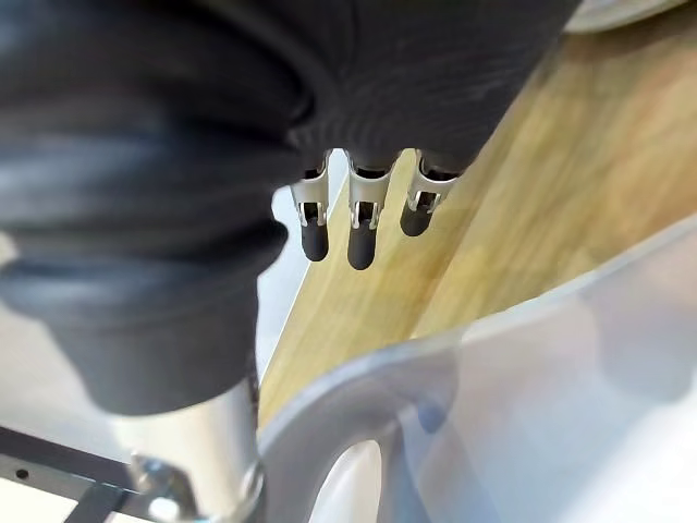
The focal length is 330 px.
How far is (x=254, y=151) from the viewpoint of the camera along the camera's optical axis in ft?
0.153

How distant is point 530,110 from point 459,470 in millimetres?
147

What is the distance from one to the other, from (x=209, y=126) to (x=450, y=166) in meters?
0.080

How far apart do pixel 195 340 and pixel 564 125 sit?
0.144 metres

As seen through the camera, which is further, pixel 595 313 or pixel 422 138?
pixel 595 313

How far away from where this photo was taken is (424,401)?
15.3cm

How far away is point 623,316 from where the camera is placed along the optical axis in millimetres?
115

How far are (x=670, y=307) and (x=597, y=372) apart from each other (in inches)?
1.23

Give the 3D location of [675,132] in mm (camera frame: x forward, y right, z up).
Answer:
(91, 96, 41)

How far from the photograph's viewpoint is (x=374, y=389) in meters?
0.156

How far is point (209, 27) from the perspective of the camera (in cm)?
3.3

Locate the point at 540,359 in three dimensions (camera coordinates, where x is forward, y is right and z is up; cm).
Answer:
(13.0, 8.0, -3.3)

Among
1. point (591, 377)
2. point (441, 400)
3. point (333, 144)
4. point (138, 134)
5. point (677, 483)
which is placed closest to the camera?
point (138, 134)

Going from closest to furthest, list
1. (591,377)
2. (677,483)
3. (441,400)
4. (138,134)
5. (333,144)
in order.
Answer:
(138,134)
(333,144)
(677,483)
(591,377)
(441,400)

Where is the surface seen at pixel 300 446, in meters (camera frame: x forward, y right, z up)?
(0.160, -0.019, -0.083)

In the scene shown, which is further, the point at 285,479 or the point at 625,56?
the point at 285,479

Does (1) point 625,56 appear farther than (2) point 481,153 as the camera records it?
No

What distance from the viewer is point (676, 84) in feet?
0.289

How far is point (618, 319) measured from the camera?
116mm

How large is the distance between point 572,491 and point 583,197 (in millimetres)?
102

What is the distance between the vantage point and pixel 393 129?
0.067m

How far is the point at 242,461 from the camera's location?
0.065 meters

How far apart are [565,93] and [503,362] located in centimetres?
10.6
